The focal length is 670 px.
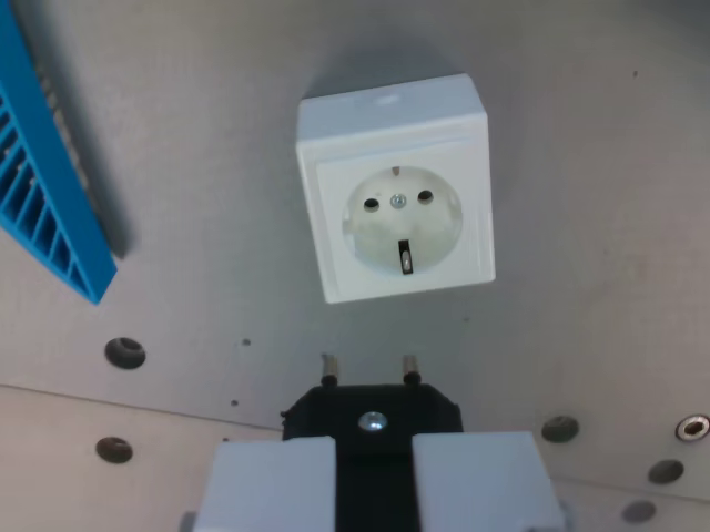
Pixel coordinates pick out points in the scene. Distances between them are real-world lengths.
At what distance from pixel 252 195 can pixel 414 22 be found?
9.0 centimetres

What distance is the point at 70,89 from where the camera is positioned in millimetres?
248

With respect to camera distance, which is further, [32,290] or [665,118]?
[32,290]

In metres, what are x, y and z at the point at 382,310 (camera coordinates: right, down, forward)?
(0.011, 0.014, 0.297)

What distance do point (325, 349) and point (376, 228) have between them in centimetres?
8.6

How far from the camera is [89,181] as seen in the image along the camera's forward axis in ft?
0.870

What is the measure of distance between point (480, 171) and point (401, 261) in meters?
0.044

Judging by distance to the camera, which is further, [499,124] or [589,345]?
[589,345]

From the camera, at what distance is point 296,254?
0.283 m

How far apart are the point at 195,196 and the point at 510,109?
0.127m

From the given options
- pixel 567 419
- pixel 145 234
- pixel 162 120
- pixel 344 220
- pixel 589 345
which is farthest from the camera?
pixel 567 419

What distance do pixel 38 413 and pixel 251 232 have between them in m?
0.143

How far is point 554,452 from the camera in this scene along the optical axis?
34.1cm

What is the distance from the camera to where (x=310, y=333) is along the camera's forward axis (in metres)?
0.302

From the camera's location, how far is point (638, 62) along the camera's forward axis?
0.248 m

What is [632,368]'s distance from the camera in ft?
1.037

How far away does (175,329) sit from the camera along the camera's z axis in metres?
0.300

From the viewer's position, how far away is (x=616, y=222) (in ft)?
0.915

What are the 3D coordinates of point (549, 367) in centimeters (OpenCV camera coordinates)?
(9.0, 4.1, 31.5)

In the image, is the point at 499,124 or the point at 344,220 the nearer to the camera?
the point at 344,220

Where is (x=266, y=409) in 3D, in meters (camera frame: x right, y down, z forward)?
(-0.043, 0.062, 0.324)

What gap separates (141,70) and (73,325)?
11.9cm

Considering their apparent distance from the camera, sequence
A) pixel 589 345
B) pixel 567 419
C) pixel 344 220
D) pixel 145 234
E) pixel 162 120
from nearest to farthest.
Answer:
pixel 344 220
pixel 162 120
pixel 145 234
pixel 589 345
pixel 567 419
